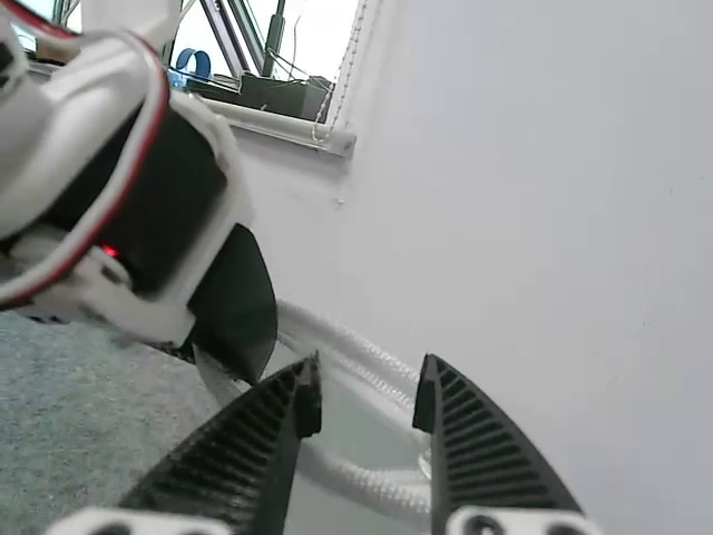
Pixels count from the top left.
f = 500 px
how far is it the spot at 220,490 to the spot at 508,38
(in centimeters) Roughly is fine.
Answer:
roughly 52 centimeters
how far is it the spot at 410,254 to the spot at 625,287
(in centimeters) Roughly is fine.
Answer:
roughly 22 centimeters
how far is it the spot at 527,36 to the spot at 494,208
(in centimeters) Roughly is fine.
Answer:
roughly 17 centimeters
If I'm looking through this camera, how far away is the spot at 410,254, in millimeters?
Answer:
roughly 563 millimeters
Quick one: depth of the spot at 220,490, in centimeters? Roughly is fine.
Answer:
roughly 8 centimeters
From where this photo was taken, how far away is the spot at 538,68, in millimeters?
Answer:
roughly 482 millimeters
